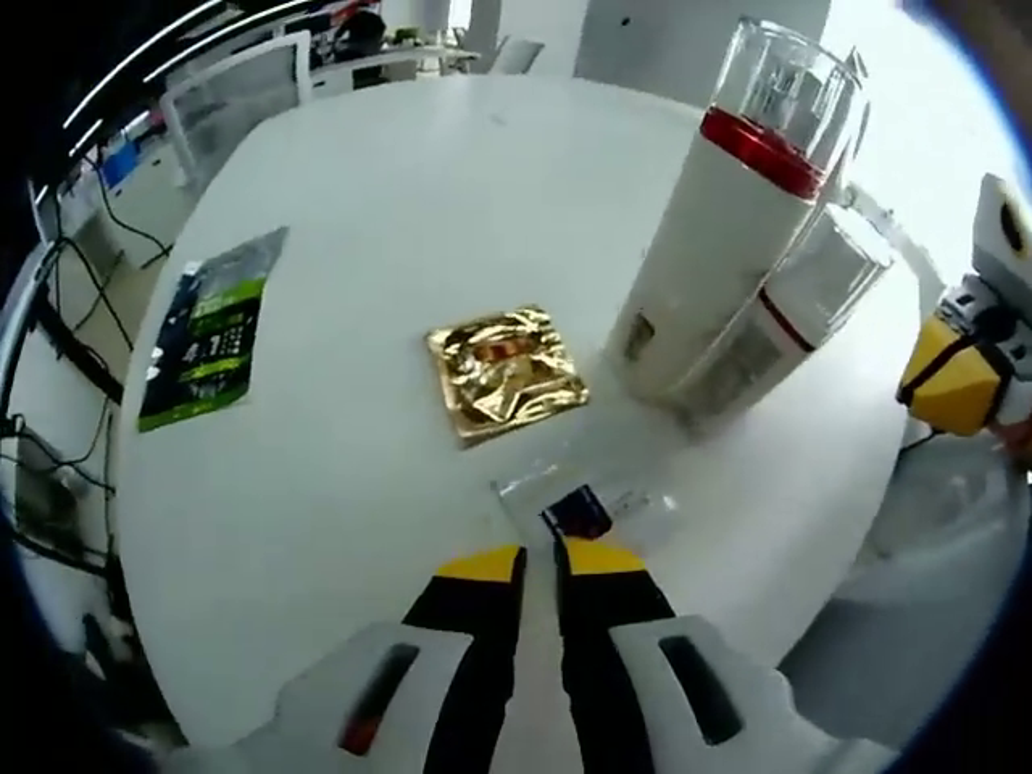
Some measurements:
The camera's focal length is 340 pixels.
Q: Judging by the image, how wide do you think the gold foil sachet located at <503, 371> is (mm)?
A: Close to 64 millimeters.
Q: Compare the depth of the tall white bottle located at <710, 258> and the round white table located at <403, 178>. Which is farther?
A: It's the round white table.
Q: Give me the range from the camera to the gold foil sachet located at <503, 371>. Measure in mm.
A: The depth is 160 millimeters.
